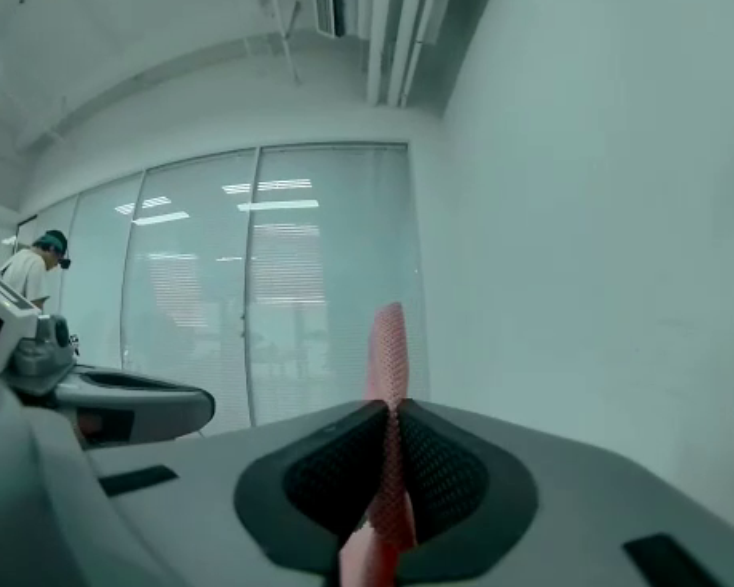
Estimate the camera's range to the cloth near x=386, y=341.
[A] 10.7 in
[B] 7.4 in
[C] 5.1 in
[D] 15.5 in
[C]
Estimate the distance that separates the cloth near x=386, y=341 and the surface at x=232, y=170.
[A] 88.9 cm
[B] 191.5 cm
[B]
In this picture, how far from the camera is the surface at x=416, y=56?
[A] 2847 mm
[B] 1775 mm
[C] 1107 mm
[C]
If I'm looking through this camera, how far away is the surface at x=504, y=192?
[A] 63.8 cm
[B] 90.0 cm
[B]
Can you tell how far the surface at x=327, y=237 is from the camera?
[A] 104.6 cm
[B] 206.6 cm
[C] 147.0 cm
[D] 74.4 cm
[C]
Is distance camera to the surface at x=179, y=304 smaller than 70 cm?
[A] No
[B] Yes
[A]
